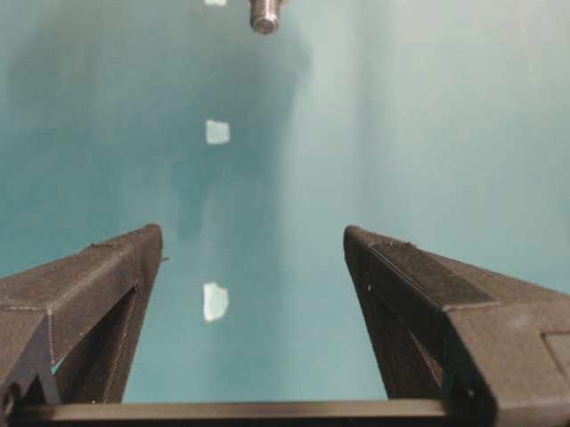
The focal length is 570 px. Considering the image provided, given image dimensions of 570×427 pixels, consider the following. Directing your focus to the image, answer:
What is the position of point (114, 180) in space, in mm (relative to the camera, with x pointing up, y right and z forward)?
(14, -75, 266)

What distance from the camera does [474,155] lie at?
0.287 m

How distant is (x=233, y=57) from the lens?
29.4cm

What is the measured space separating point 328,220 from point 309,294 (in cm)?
3.7

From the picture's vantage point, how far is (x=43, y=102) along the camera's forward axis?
0.909ft

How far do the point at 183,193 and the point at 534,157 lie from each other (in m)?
0.179

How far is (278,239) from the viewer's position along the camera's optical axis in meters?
0.264

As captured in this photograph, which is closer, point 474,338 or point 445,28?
point 474,338

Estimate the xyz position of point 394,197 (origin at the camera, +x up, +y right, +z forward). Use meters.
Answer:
(0.006, 0.058, 0.274)

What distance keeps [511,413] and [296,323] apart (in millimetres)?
190

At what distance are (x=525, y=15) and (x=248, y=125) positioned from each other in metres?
0.173

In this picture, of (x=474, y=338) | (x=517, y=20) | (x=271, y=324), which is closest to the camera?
(x=474, y=338)

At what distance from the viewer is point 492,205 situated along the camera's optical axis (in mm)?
279

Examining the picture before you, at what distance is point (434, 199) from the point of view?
0.909ft

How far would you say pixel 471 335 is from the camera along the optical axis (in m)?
0.076

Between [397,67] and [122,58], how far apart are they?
14.3cm

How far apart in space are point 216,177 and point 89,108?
72 mm

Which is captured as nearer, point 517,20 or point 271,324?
point 271,324

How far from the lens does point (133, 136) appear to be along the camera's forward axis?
10.80 inches

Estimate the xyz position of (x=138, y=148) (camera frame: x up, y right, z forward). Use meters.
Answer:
(0.030, -0.065, 0.273)

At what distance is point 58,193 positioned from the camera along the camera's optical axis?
0.862ft

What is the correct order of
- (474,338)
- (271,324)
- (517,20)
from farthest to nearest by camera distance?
(517,20) > (271,324) > (474,338)
